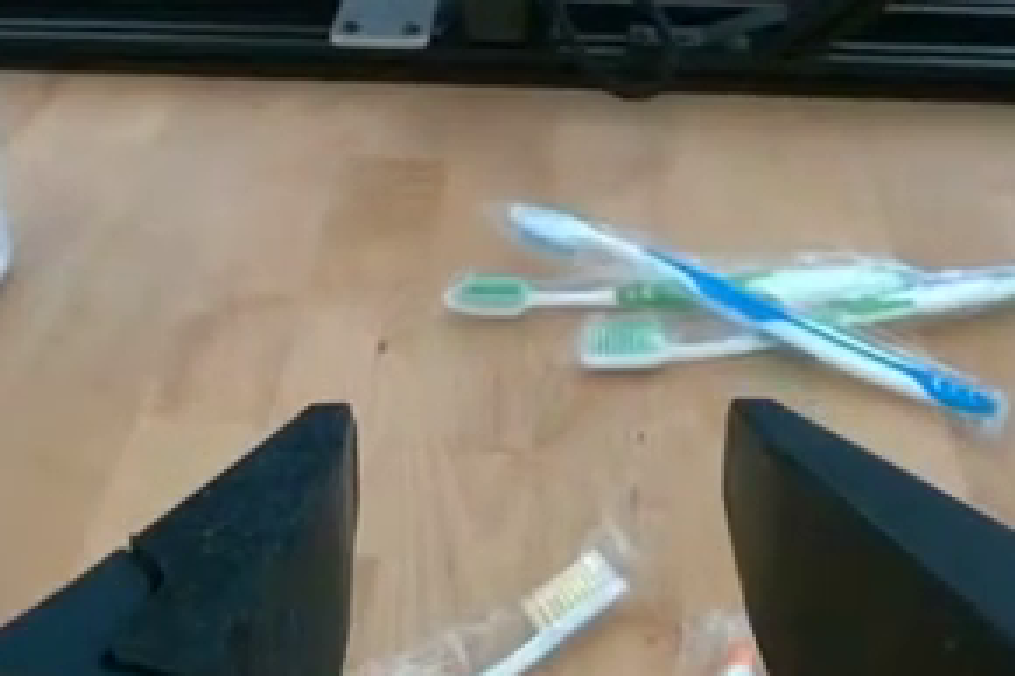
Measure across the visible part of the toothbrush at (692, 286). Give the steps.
Physical size ≈ 19.6 cm
Endpoints: (513, 213), (1002, 414)
Size in the image = sqrt((1002 - 513)^2 + (414 - 213)^2) = 529 px
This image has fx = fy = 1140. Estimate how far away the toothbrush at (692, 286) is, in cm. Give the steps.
Depth = focal length * physical size / size in the image = 1140 * 19.6 / 529 = 42.2 cm
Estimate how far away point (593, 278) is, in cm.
45.2
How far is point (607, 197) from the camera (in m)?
0.49
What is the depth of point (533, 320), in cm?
43.2
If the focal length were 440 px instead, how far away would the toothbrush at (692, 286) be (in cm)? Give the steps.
Depth = focal length * physical size / size in the image = 440 * 19.6 / 529 = 16.3 cm
